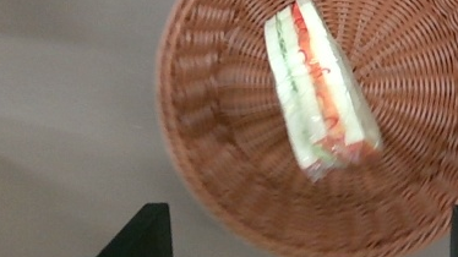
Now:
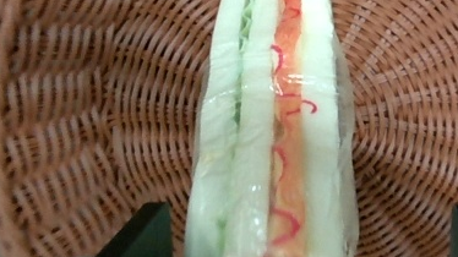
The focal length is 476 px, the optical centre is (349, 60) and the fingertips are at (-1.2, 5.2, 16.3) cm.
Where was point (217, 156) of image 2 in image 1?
[291, 106]
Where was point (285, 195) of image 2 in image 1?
[328, 110]
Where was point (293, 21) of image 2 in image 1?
[304, 34]
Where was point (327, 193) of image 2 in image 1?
[345, 102]
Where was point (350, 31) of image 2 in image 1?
[341, 25]
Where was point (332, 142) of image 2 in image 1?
[338, 80]
